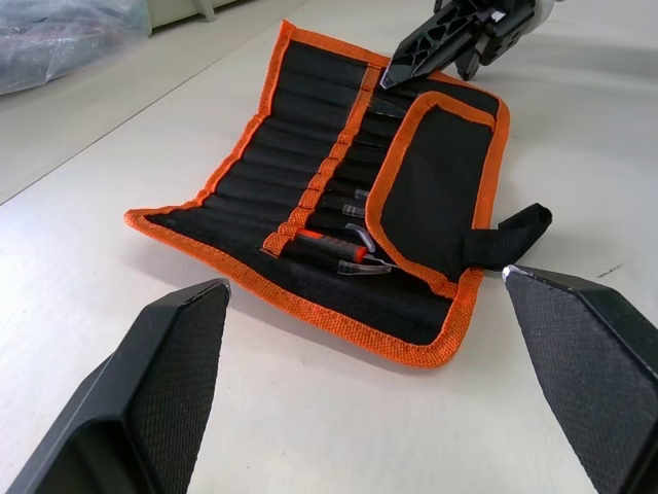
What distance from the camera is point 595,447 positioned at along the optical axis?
0.225 ft

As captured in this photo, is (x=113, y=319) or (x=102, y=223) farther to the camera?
(x=102, y=223)

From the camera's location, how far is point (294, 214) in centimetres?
21.8

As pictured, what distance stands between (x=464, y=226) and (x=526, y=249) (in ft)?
0.106

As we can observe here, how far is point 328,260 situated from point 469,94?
0.171 metres

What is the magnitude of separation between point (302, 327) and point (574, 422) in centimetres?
11.1

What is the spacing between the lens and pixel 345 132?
266 millimetres

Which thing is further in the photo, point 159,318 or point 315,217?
point 315,217

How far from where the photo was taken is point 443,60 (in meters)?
0.277

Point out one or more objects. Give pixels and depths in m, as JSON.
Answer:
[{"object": "black strap", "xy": [509, 233], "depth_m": 0.198}]

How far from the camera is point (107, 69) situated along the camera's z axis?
384 millimetres

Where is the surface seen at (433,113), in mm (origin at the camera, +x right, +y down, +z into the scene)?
(69, -87, 265)

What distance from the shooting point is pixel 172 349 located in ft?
0.224

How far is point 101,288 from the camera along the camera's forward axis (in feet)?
0.629

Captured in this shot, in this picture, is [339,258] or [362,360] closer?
[362,360]

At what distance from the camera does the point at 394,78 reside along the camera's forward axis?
27.9cm

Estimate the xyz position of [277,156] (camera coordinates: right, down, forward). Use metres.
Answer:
(-0.033, -0.057, 0.256)

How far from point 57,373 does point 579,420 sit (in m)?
0.181
